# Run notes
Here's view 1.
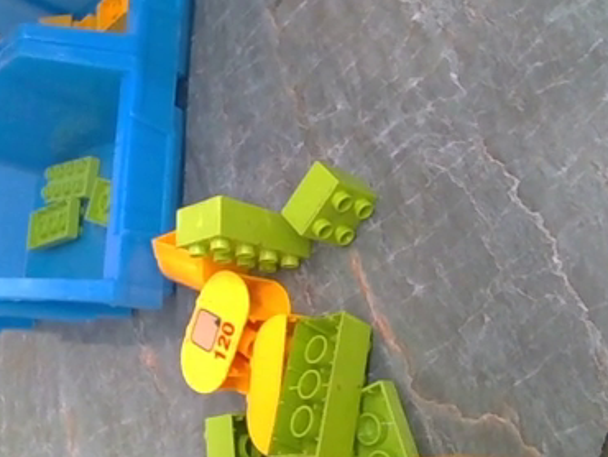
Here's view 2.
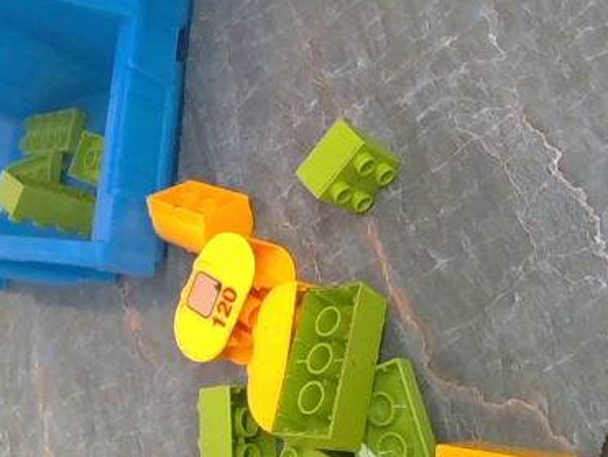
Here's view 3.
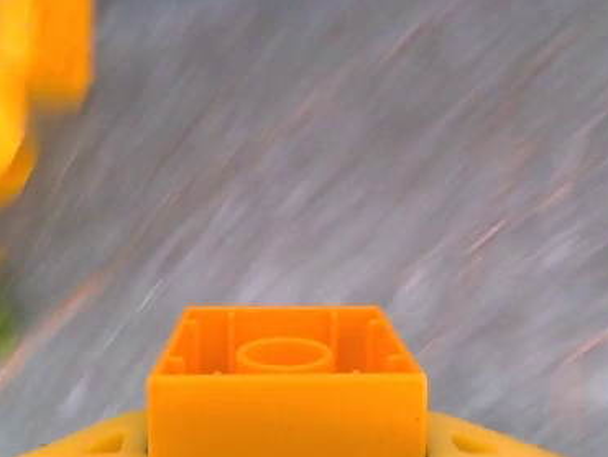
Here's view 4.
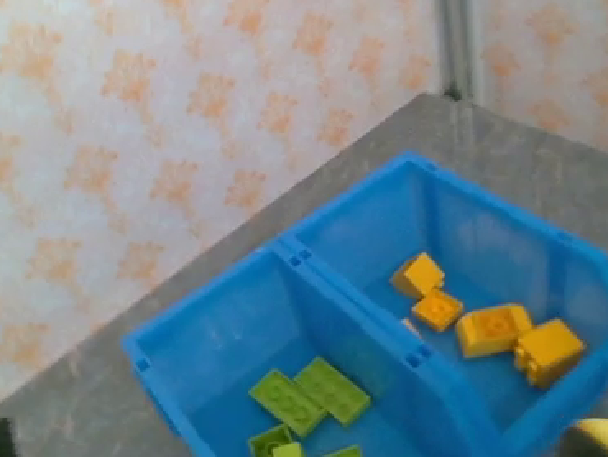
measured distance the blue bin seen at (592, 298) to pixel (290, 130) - 385 mm
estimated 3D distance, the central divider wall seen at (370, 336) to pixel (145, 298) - 323 mm
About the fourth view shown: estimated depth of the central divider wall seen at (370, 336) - 456 mm
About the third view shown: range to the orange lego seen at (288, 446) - 75 mm
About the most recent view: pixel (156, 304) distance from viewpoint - 685 mm
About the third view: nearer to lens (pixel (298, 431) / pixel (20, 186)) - Pixel (298, 431)
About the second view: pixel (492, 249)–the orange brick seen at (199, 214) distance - 138 mm
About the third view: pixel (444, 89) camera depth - 290 mm
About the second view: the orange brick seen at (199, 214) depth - 315 mm
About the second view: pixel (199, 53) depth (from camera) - 399 mm
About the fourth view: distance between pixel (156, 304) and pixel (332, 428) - 252 mm
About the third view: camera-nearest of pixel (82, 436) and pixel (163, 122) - Pixel (82, 436)
